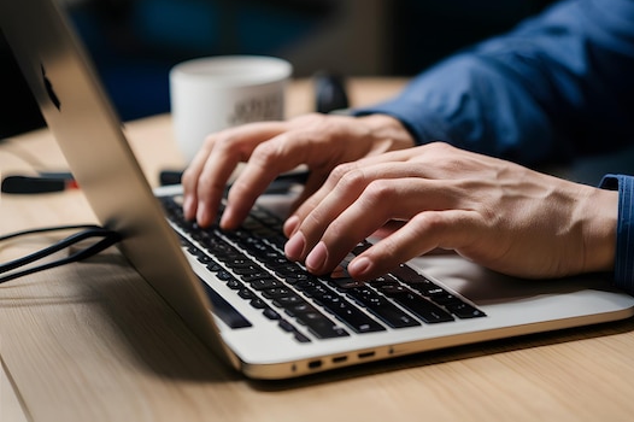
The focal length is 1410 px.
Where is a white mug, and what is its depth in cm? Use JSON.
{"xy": [224, 95], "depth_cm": 103.5}
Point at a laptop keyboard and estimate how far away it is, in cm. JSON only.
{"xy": [310, 291], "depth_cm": 75.4}
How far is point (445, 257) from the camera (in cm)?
82.2
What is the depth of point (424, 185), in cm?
78.7
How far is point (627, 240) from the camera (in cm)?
79.3
